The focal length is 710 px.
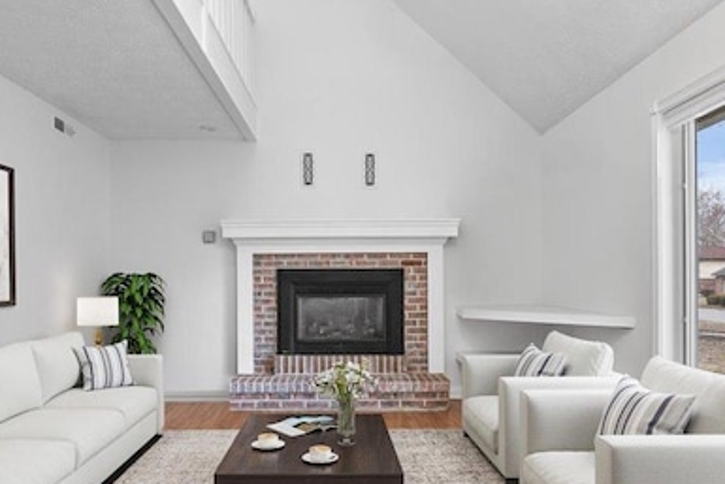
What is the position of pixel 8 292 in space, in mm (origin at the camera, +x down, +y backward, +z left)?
(353, -4839, 2459)

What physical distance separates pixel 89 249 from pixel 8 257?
162 cm

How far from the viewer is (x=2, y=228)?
15.7 ft

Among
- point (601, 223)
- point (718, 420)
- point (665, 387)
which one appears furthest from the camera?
point (601, 223)

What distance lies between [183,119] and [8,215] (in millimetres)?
1779

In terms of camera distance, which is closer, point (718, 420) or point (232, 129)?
point (718, 420)

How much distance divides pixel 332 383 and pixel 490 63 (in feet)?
12.6

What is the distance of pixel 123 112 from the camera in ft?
19.1

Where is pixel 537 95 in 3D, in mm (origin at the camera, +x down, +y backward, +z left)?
(-1306, -6463, -1555)

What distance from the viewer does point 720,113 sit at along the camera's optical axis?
4182mm

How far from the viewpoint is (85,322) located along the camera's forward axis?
18.7 ft

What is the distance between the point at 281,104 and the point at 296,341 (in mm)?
2329

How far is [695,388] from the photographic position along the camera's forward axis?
315cm

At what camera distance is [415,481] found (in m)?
4.19

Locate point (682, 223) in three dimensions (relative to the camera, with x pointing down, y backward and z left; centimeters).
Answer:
(-12, -456, -200)

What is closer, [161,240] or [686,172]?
[686,172]

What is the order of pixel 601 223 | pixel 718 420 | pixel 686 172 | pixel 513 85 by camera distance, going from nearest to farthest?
pixel 718 420 → pixel 686 172 → pixel 601 223 → pixel 513 85

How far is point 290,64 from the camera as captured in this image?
7.01 metres

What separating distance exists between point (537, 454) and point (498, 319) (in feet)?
9.34

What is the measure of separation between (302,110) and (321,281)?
1693 millimetres

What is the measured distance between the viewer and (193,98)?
5.41 meters

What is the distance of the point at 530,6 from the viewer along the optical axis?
204 inches

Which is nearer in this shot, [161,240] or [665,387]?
[665,387]
